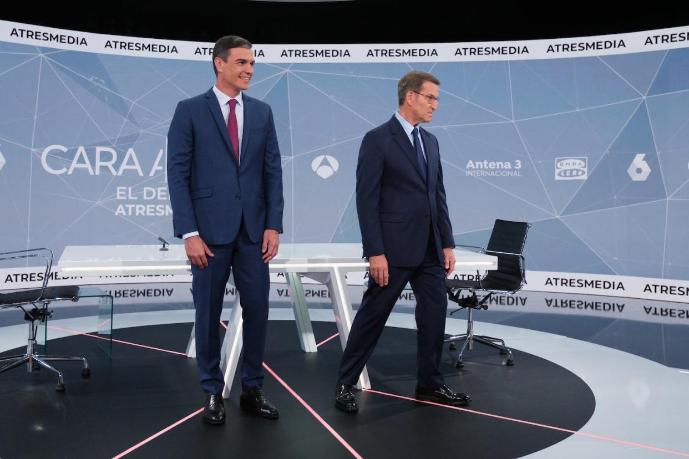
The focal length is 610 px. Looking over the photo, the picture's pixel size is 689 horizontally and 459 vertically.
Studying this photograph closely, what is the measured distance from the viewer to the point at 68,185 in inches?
284

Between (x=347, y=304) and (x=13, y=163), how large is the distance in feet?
17.0

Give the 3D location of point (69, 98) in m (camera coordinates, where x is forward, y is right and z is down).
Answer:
(7.23, -3.24, -1.55)

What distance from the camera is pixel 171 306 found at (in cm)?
628

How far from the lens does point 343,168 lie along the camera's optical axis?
25.9ft

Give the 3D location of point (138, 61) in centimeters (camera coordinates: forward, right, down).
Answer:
(755, -254, -206)

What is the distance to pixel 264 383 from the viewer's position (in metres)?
3.42

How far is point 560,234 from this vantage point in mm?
7574

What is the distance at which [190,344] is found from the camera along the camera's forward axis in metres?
4.04

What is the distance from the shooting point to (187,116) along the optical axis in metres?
2.68

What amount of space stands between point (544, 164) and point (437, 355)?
5.15 m

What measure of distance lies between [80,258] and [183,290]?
4.42 m

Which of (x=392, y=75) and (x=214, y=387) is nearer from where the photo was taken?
(x=214, y=387)

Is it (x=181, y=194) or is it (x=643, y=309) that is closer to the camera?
(x=181, y=194)

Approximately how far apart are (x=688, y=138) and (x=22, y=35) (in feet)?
25.0

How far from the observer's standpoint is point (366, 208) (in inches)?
114

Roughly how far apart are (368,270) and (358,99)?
4807mm

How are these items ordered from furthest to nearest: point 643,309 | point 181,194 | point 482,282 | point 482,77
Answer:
1. point 482,77
2. point 643,309
3. point 482,282
4. point 181,194

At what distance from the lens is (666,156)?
7074 mm

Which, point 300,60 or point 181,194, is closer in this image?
point 181,194

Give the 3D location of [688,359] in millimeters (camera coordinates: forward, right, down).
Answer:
(4234, 2372, 898)

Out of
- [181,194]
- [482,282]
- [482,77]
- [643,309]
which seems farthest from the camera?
[482,77]

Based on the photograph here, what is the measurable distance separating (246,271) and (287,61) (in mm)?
5623
